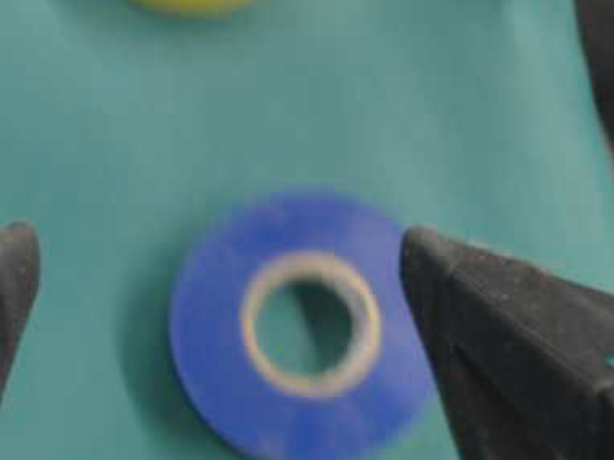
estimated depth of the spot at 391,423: 10.8 inches.
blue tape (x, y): 302,328
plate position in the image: No plate in this image.
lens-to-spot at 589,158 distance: 12.9 inches.
